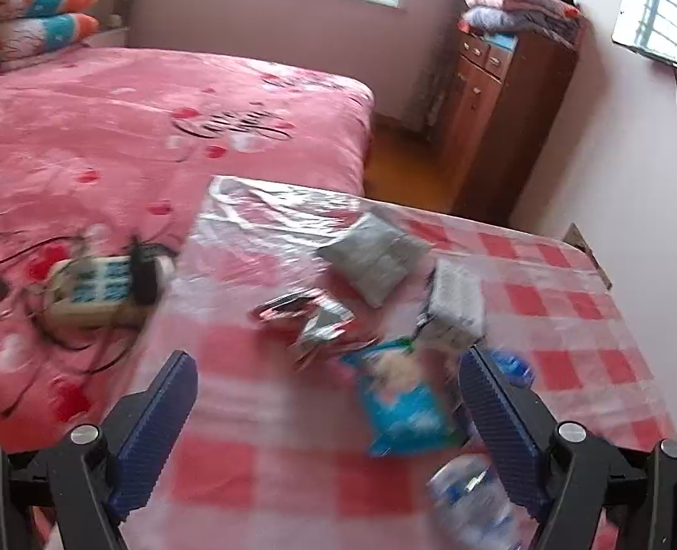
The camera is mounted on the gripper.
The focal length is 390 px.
Q1. How far away from the viewer does pixel <495, 508> sit? (in centimeters) Digits only.
A1. 23.1

Q2. How far away from the viewer does pixel <574, 68> sit? (in centimeters) Digits only.
A2. 125.9

Q3. How far away from the viewer does pixel <218, 7> sit? (in centimeters) Digits only.
A3. 212.6

Q4. How far away from the viewer does pixel <552, 288> sit? (in centimeters) Digits only.
A4. 49.2

Q5. How far away from the viewer does pixel <447, 367> sit? (in centimeters) Digits only.
A5. 32.4

